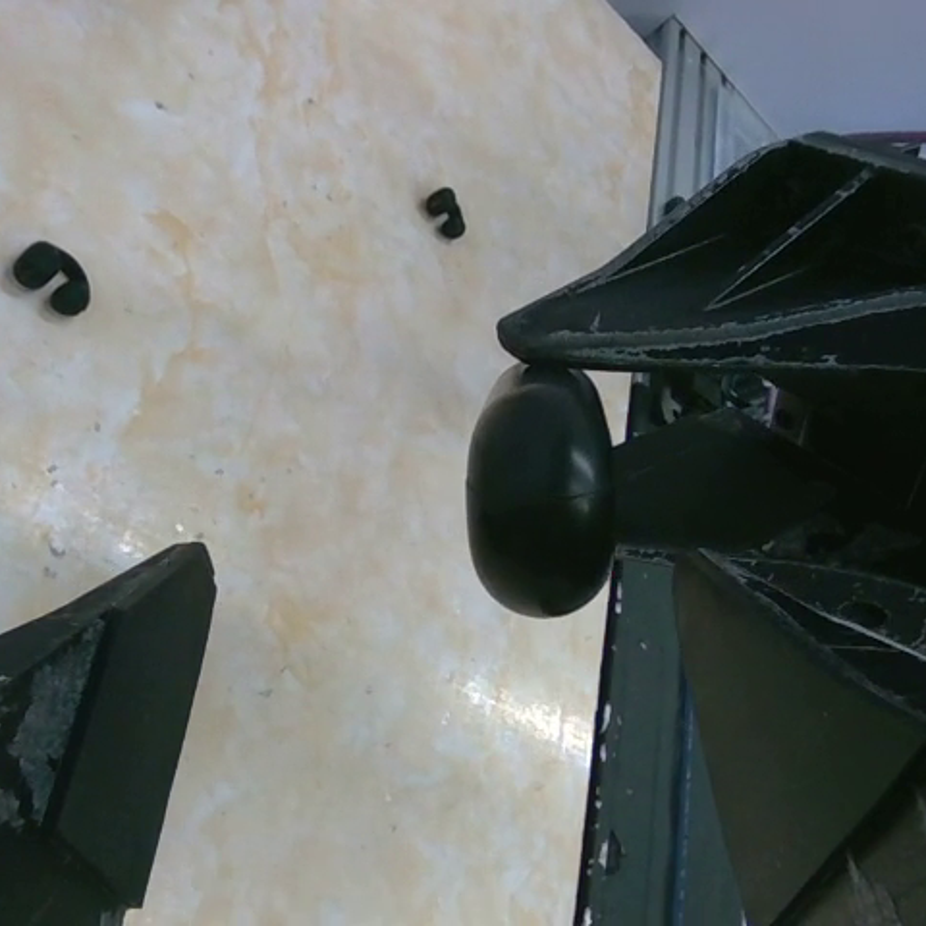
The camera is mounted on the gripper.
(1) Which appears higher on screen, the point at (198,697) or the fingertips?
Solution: The fingertips are higher in the picture.
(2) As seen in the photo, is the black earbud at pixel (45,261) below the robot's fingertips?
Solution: No.
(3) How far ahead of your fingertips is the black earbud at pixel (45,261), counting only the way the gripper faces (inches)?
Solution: The approach-axis offset between the TCP and the black earbud at pixel (45,261) is 6.1 inches.
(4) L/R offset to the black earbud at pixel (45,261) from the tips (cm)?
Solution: The left/right gap between the gripper fingers and the black earbud at pixel (45,261) measures 13.4 centimetres left.
